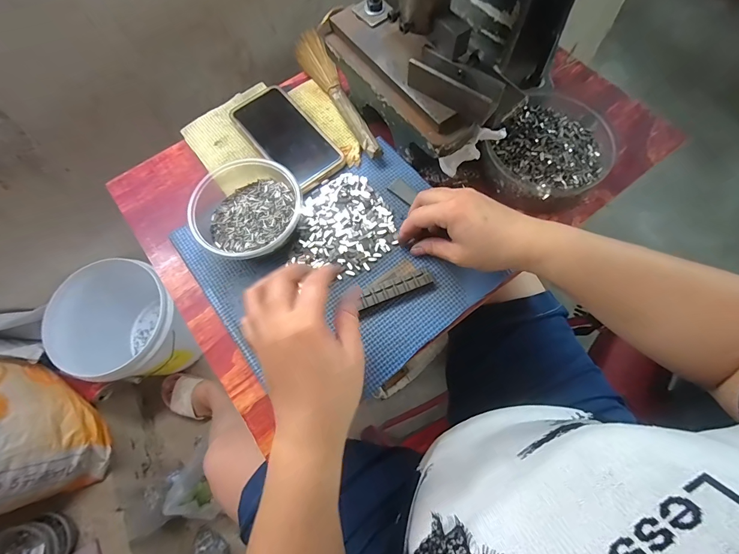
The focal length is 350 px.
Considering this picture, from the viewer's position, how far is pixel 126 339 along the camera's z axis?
100.2cm

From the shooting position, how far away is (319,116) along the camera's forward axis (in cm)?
45.8

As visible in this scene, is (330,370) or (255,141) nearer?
(330,370)

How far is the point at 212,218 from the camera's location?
0.39 meters

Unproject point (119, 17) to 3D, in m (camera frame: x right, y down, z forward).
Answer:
(-0.332, -0.346, 0.471)

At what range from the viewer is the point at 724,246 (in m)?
1.39

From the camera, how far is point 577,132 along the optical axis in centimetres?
41.1

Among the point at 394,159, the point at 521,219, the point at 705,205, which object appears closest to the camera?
the point at 521,219

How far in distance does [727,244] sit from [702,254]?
8.8 centimetres

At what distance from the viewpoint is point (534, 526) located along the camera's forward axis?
7.93 inches

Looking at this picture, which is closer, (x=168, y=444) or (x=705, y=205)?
(x=168, y=444)

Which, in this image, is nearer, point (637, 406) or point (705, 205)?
point (637, 406)

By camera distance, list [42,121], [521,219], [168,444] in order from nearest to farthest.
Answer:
[521,219] < [42,121] < [168,444]

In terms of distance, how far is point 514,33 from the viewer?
373mm

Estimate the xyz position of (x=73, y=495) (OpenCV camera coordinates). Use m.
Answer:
(-0.649, 0.480, 0.777)

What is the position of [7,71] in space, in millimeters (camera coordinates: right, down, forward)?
(-480, -272, 469)

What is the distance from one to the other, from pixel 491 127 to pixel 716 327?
0.857 ft

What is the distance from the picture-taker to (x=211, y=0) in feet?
1.60

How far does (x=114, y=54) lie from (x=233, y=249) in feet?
1.29

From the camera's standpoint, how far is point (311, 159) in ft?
1.38

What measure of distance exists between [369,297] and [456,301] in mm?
91

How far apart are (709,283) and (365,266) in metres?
0.29

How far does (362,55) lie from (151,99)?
40.0 cm
